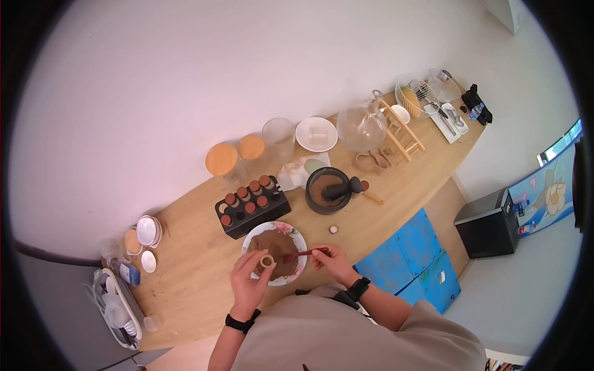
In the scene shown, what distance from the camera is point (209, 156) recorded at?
0.507 metres

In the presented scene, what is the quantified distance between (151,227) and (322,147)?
2.277 ft

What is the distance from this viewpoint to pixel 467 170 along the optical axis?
1.254 m

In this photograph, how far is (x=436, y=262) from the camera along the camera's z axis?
1.099 m

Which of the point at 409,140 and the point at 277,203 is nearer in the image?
the point at 277,203

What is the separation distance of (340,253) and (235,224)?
1.002 feet

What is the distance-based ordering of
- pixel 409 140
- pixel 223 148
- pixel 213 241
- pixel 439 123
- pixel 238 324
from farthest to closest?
pixel 439 123, pixel 409 140, pixel 213 241, pixel 223 148, pixel 238 324

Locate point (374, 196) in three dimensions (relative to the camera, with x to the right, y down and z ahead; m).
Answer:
(0.272, 0.041, 0.634)

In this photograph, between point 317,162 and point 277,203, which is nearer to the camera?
point 277,203

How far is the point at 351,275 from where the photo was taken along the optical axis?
419mm

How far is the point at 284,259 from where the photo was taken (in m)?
0.536

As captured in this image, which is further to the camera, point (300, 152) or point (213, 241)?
point (300, 152)

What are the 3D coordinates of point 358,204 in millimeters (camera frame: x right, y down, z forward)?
(207, 67, 630)

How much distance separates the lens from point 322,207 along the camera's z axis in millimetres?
557

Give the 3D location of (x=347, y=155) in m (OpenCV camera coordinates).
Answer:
(0.183, -0.112, 0.687)

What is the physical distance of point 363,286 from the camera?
396 millimetres

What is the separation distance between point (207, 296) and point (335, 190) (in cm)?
55.8

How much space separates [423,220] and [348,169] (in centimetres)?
99.0

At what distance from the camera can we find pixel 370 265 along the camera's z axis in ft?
3.501

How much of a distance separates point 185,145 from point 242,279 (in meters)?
0.454

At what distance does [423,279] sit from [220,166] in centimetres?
151.1

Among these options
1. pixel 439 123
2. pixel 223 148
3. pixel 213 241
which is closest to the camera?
pixel 223 148

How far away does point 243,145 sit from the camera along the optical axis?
55.6 centimetres
